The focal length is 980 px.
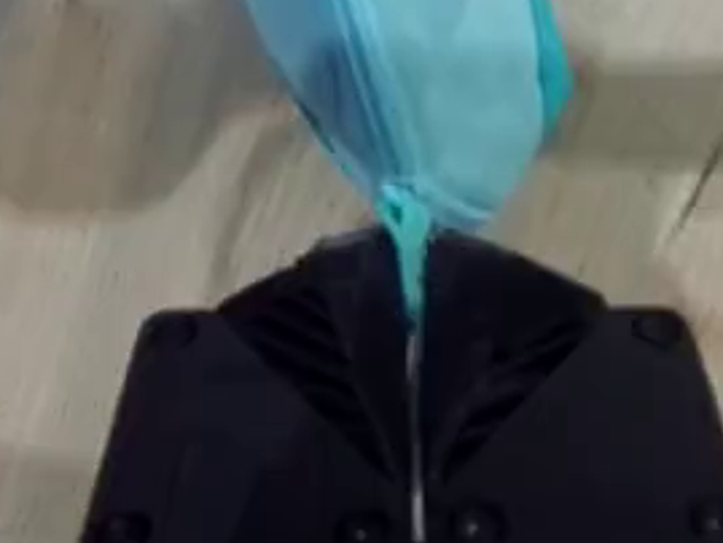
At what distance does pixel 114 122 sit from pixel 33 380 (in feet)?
0.329

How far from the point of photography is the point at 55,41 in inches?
12.85

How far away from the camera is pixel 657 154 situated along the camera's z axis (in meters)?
0.301

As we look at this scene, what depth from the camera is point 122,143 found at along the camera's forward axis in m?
0.332

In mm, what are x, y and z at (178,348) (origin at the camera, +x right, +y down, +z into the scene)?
(-30, 12, 166)

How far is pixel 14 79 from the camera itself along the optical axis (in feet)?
1.092

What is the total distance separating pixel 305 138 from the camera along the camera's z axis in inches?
12.60

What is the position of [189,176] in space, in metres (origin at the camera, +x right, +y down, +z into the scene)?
(-0.057, -0.032, 0.331)

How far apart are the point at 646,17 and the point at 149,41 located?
15.9 centimetres

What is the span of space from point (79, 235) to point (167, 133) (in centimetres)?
4.9

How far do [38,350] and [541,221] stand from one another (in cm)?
18.3

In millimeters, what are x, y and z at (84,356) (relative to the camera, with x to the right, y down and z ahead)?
(-97, 29, 356)

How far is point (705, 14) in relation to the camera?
11.30 inches

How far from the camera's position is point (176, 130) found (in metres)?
0.327

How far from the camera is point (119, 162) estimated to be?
0.334m

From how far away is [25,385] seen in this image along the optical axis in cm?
36.4
